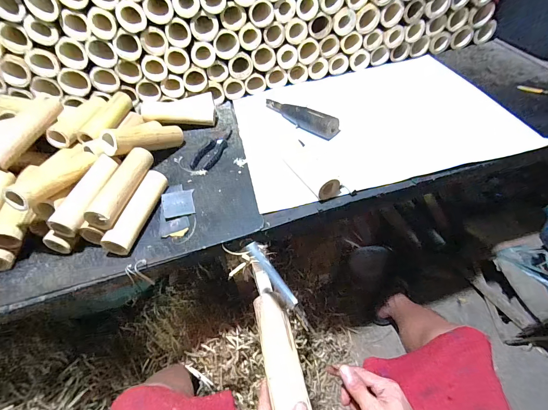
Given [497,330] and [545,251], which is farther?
[497,330]

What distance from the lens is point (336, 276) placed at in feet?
3.40

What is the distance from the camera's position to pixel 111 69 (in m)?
0.73

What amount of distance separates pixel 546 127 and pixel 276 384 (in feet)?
2.73

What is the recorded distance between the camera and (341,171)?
3.029 feet

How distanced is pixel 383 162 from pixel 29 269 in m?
0.89

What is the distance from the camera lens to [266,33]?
75.5cm

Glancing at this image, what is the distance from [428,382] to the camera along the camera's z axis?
0.47m

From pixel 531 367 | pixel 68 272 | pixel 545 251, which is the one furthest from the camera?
pixel 531 367

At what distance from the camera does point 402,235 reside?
109.4 centimetres

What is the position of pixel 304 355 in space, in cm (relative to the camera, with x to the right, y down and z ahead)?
(9.1, 44.3, 86.2)

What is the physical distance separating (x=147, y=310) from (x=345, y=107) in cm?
87.9

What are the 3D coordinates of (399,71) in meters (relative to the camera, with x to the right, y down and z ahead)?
(0.365, -0.390, 0.854)

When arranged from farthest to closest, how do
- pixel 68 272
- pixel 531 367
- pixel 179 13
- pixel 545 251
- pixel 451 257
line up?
pixel 451 257 → pixel 531 367 → pixel 545 251 → pixel 179 13 → pixel 68 272

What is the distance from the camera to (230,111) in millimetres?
836

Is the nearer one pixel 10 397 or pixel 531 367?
pixel 10 397

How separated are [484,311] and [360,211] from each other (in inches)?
19.74

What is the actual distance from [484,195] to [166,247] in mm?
1107

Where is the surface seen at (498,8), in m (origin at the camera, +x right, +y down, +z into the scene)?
(0.672, -0.590, 0.875)

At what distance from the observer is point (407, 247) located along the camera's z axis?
1087 millimetres

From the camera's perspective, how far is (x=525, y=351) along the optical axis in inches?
34.06

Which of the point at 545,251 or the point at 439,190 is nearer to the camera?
the point at 545,251

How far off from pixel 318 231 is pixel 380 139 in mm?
341
